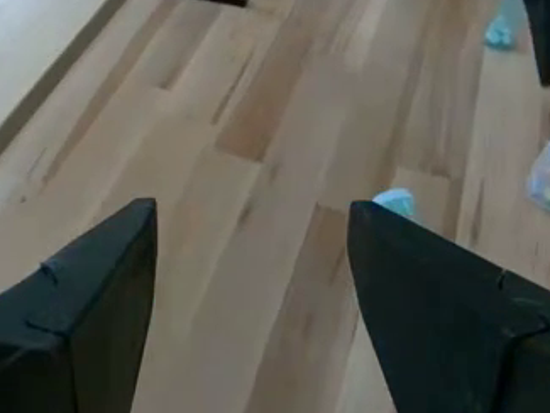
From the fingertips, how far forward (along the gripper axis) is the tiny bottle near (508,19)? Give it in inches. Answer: 13.7 in
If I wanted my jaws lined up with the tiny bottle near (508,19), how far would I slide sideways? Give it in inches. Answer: right by 8.9 in
